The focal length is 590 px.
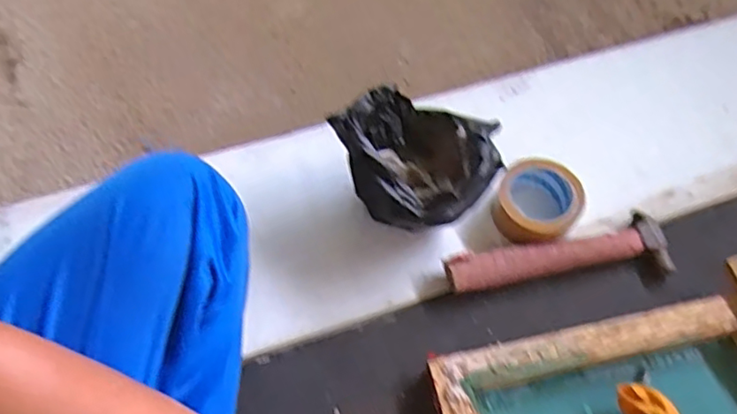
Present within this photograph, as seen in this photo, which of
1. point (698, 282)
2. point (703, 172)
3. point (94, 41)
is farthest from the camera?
point (94, 41)

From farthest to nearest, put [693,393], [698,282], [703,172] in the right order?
[703,172]
[698,282]
[693,393]

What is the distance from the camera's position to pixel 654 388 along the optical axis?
0.60 meters

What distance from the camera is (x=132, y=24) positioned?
2.923 feet

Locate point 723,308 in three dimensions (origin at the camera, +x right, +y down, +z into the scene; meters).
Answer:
(0.372, 0.107, 0.615)

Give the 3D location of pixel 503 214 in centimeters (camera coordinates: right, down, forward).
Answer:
(15.8, 0.9, 69.1)

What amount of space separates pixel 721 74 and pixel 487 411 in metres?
0.56

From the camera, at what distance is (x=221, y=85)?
0.83 meters

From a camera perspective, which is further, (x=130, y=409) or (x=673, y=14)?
(x=673, y=14)

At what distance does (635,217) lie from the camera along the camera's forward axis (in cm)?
68.6

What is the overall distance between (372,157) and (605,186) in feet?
1.13

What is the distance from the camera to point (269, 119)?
2.669 ft

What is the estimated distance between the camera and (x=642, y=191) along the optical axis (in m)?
0.77

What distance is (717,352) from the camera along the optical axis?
63.8 centimetres

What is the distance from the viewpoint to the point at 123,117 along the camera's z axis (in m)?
0.80

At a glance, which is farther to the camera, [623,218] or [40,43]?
[40,43]

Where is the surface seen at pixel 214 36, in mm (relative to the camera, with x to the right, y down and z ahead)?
(-221, -244, 852)

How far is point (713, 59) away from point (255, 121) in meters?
0.63

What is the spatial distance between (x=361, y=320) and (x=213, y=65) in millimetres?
426

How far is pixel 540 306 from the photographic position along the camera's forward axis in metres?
0.65

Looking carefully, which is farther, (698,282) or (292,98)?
(292,98)

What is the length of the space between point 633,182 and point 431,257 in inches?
11.89

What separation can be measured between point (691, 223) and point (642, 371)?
210mm
